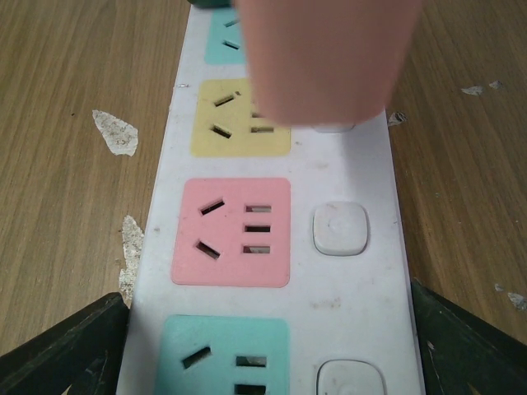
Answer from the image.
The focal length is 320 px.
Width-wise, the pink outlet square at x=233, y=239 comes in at 3.3 centimetres.
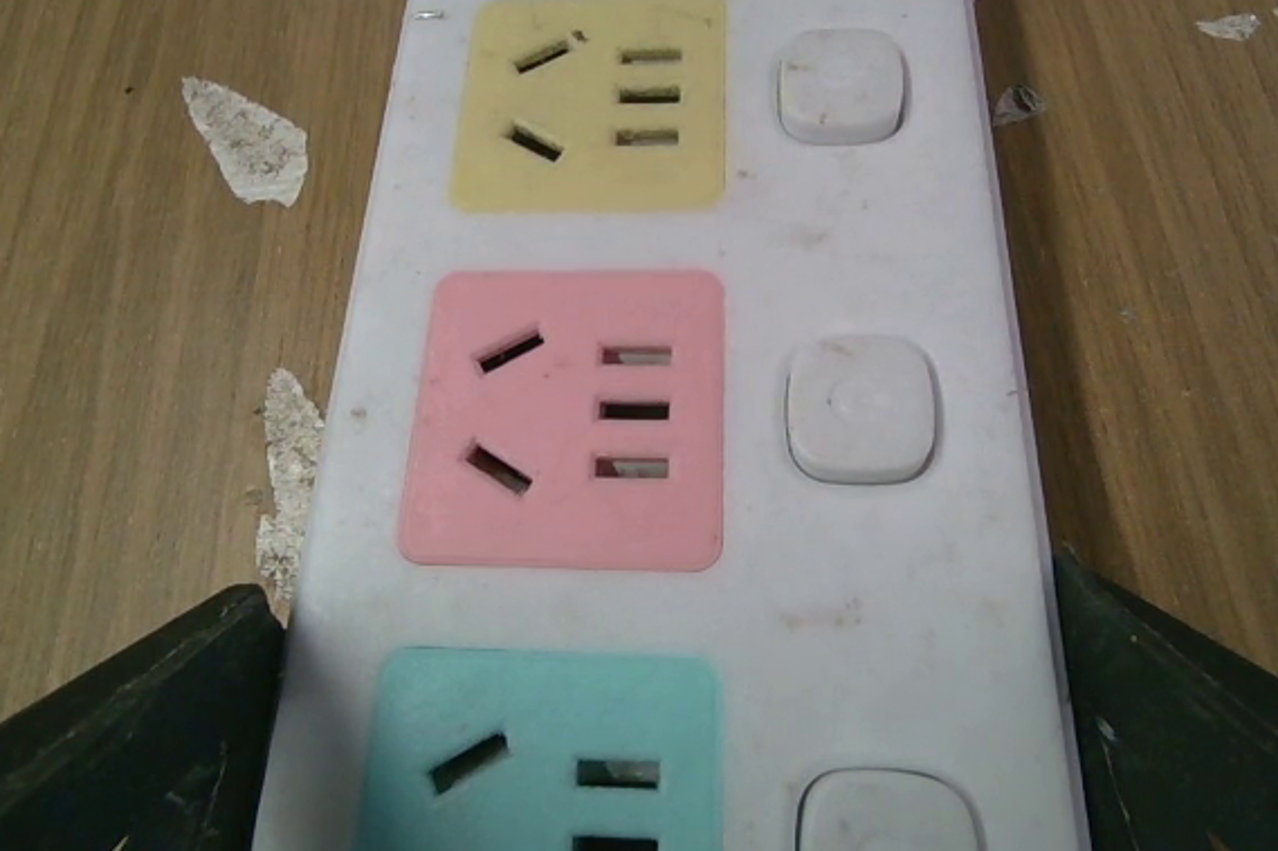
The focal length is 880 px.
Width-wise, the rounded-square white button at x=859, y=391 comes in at 1.5 centimetres.
